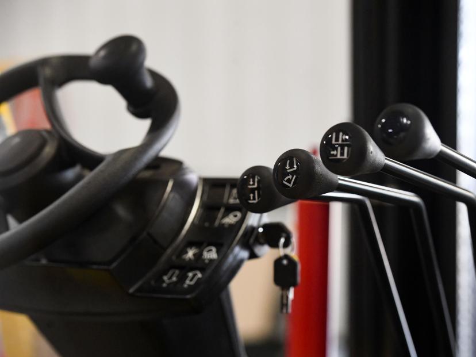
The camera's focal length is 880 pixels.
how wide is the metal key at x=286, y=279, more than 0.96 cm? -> yes
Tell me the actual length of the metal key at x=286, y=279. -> Best guess, 5.6 cm.
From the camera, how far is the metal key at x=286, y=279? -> 84.3 cm, roughly.
